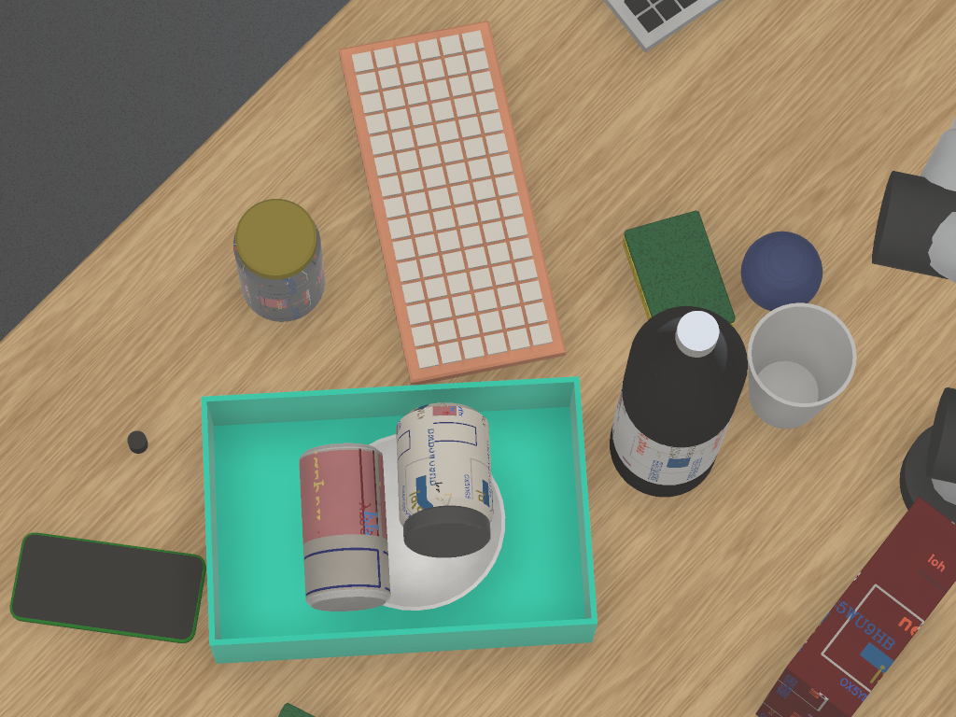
The camera sees the sponge located at [676, 266] at a depth of 2.31m.
The camera sees the jar located at [279, 260] at a depth of 2.21m.
The camera sees the bottle located at [677, 400] at a depth of 2.05m.
The camera sees the spot at [166, 506] at a depth of 2.28m.
The camera sees the spot at [636, 16] at a depth of 2.39m.
The camera sees the spot at [228, 434] at a depth of 2.29m.
The distance between the lens and the spot at [314, 58] is 2.39m.
The distance between the lens and the spot at [42, 623] is 2.24m.
